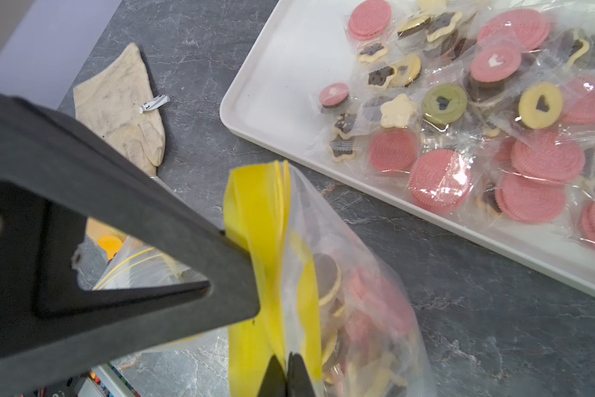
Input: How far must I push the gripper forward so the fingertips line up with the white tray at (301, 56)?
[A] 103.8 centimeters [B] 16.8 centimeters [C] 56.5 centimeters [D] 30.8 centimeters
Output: D
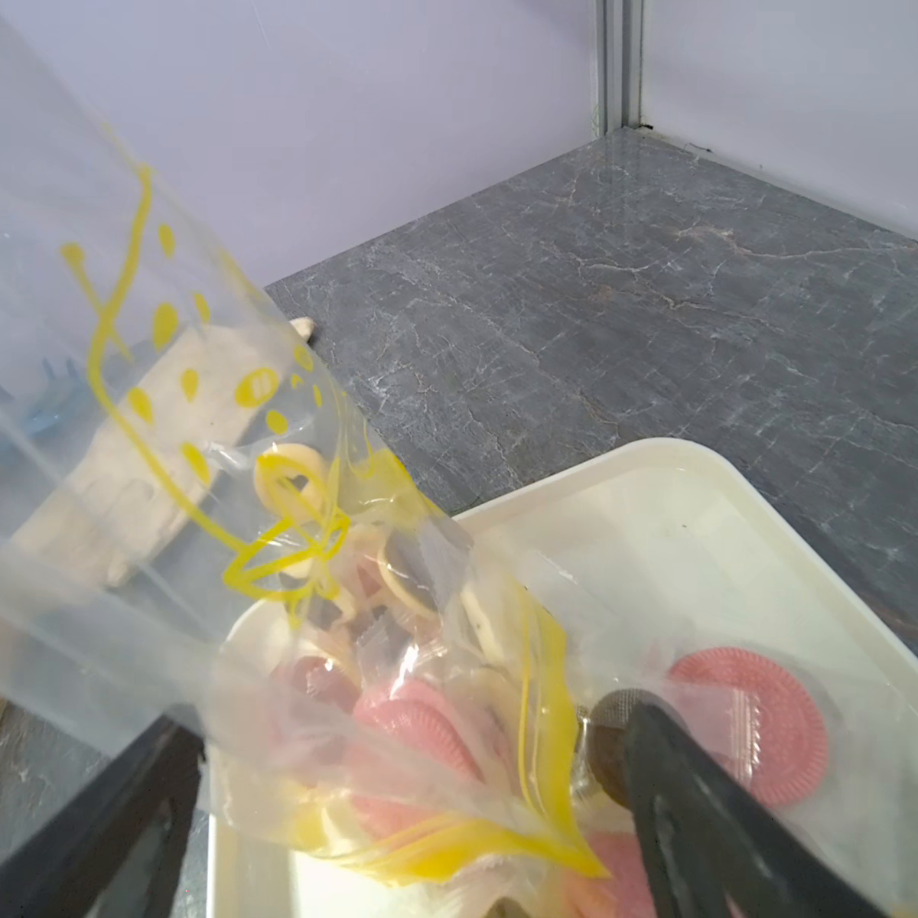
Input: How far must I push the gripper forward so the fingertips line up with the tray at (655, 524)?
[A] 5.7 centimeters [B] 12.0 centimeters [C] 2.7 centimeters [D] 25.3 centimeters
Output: B
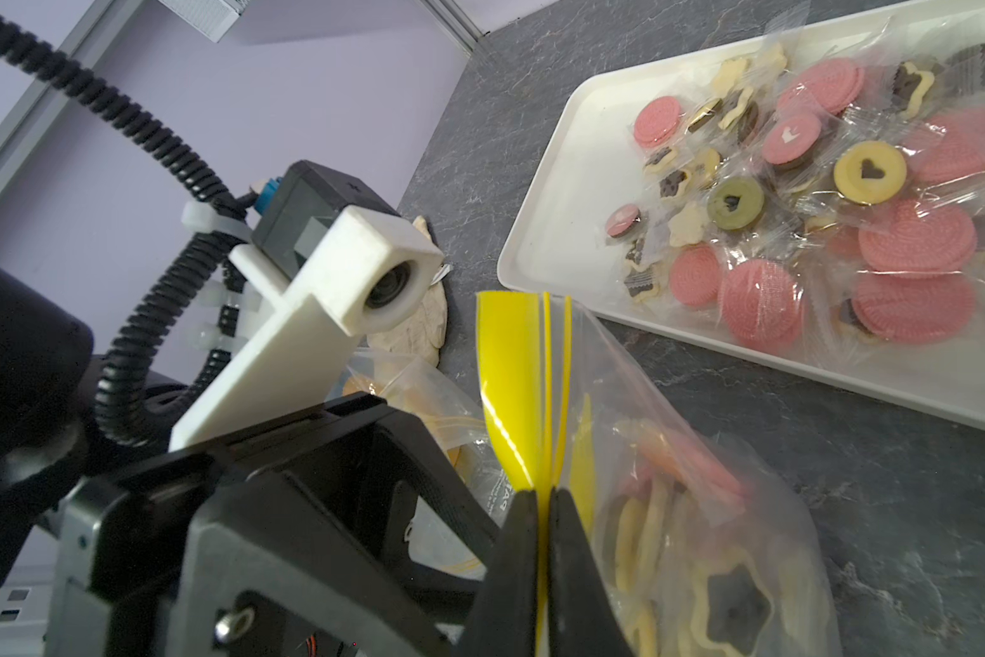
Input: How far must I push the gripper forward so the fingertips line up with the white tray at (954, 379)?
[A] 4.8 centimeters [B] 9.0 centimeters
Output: B
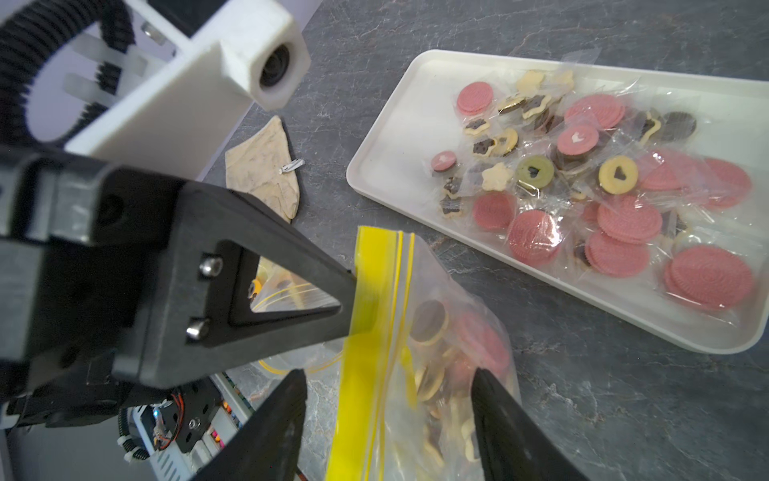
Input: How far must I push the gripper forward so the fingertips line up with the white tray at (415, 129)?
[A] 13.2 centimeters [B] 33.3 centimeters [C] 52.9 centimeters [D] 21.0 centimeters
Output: B
